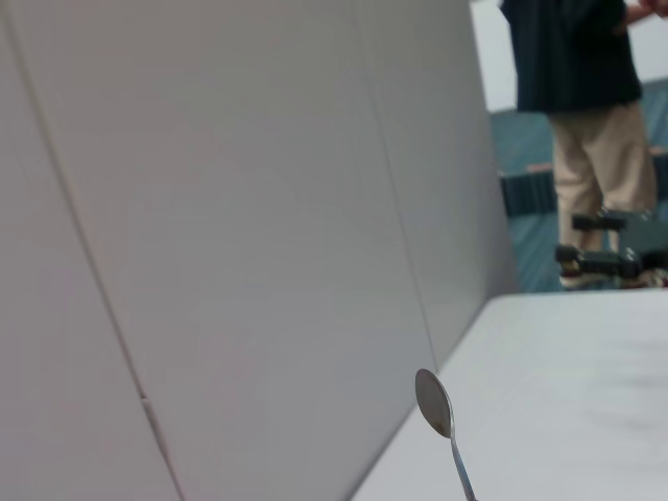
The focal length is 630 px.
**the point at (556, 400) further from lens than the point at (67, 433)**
Yep

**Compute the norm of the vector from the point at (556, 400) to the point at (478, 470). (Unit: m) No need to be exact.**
0.12 meters

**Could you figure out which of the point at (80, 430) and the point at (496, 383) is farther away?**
The point at (496, 383)

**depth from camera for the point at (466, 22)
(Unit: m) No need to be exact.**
1.06 meters

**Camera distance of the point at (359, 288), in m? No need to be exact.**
0.70 meters

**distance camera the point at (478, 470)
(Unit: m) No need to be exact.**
0.58 meters

